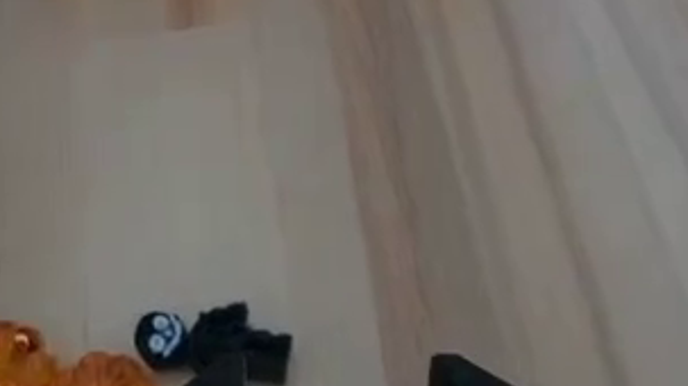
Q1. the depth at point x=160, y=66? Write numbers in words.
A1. Twenty-one centimetres.

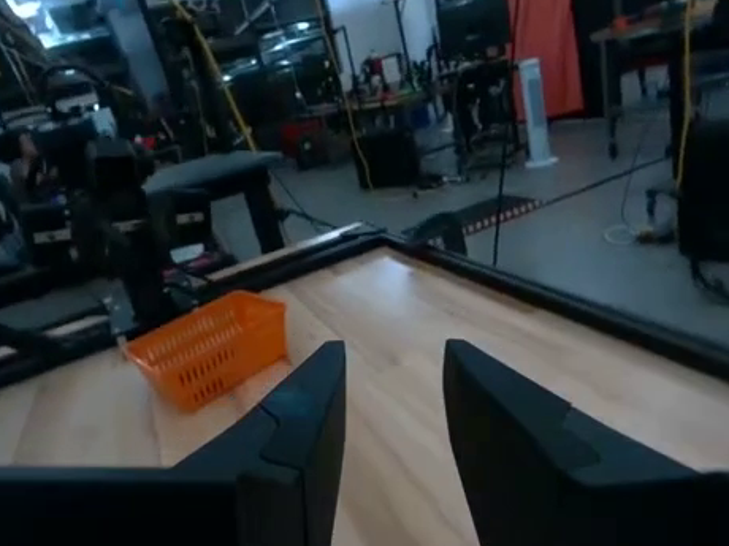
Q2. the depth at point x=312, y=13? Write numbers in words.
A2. Four hundred eighty centimetres.

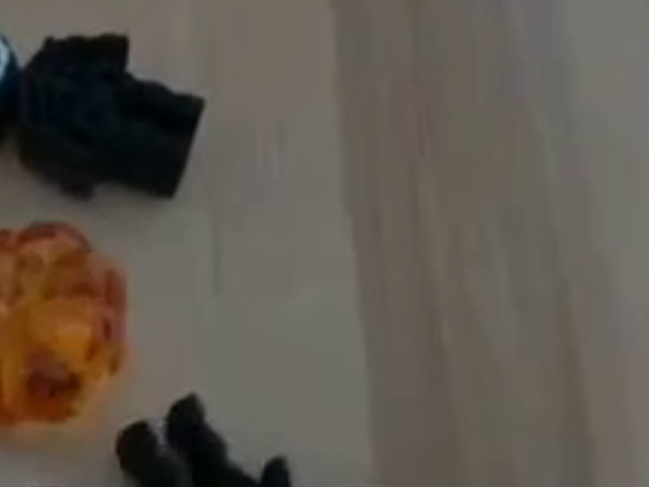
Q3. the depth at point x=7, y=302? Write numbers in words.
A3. Ten centimetres.

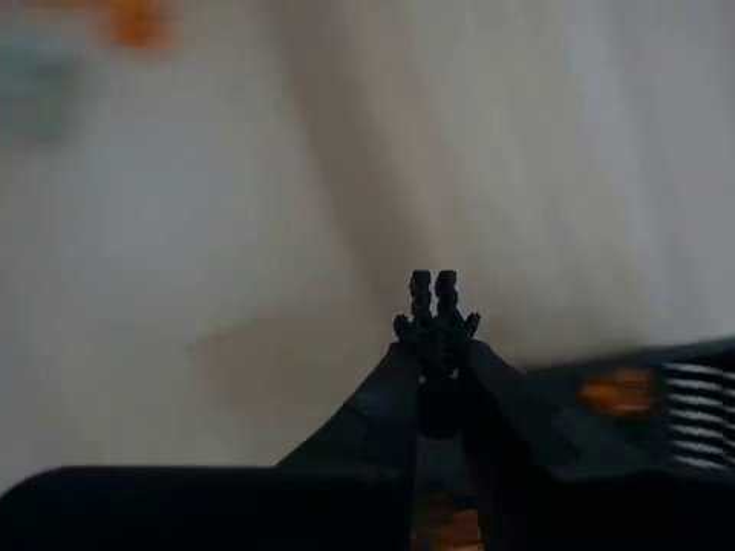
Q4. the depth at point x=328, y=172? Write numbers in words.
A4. Nineteen centimetres.

